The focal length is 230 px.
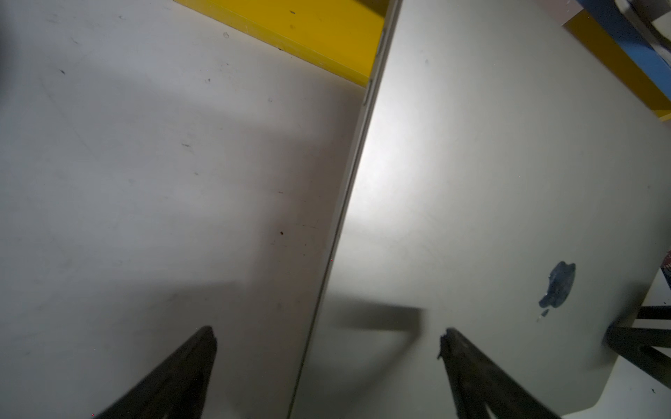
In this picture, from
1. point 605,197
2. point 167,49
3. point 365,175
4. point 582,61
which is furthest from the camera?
point 167,49

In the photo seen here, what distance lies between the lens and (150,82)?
149mm

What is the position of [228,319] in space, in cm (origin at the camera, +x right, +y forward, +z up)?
(-5.6, 12.8, -5.8)

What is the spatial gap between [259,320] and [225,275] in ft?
0.101

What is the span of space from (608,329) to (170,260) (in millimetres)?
317

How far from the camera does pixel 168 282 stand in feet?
0.400

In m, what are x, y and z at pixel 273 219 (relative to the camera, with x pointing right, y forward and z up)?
(-0.038, 0.155, -0.009)

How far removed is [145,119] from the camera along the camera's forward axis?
141 mm

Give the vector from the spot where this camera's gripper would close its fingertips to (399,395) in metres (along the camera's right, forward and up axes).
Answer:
(0.032, 0.014, -0.033)

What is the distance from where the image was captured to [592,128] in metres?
0.120

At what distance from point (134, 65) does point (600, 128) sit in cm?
26.9

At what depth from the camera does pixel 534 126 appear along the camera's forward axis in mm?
104

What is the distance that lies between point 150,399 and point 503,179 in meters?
0.142

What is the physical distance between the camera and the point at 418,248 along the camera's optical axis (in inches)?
3.71

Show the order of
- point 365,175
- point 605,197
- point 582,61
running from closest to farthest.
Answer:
point 365,175
point 582,61
point 605,197

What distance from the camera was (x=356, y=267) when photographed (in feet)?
0.281

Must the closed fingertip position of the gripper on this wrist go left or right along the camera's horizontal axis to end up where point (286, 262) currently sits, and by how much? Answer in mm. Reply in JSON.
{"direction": "left", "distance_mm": 29}

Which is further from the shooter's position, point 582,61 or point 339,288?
point 582,61

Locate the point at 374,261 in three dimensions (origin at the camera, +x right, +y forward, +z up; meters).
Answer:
(0.016, 0.088, -0.020)

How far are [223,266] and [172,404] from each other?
0.232ft

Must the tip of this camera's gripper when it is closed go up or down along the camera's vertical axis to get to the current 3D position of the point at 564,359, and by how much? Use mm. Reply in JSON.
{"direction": "down", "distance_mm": 52}

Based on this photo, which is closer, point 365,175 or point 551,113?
point 365,175

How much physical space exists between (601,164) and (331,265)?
163 mm

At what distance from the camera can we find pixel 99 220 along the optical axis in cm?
11.7

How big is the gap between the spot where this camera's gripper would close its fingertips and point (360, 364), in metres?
0.016

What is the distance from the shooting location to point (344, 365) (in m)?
0.094

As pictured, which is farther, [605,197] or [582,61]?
[605,197]
